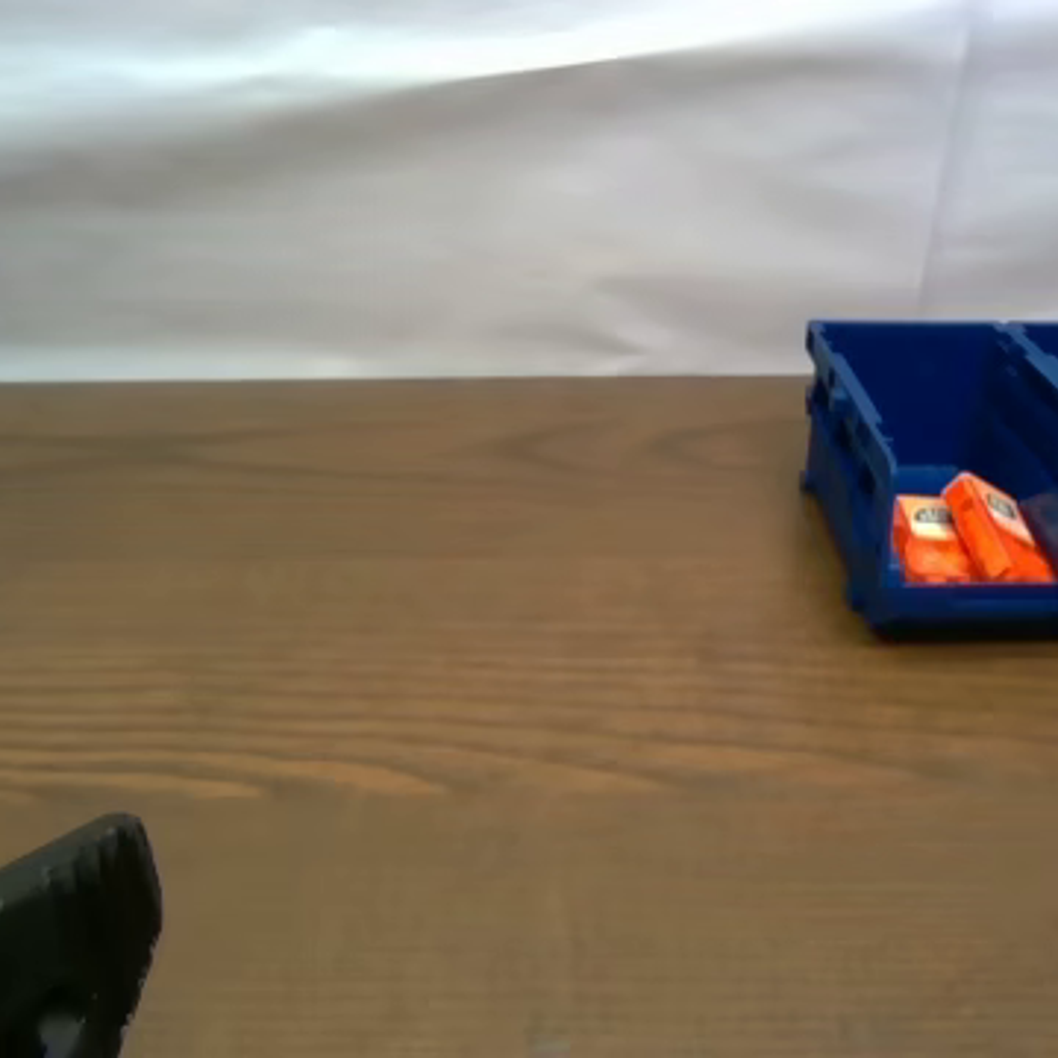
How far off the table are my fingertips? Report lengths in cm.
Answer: 16.4 cm.
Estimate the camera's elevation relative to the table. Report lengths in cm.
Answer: 24.6 cm.
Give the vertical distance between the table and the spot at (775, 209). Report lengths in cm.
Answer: 10.6 cm.
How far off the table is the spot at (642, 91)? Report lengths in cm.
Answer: 16.9 cm.
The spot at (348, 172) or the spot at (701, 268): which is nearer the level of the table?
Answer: The spot at (701, 268).
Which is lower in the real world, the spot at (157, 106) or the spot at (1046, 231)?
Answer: The spot at (1046, 231).
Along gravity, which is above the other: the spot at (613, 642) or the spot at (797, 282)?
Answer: The spot at (797, 282).
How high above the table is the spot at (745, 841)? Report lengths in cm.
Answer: 0.0 cm.
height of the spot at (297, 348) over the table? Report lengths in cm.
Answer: 2.0 cm.
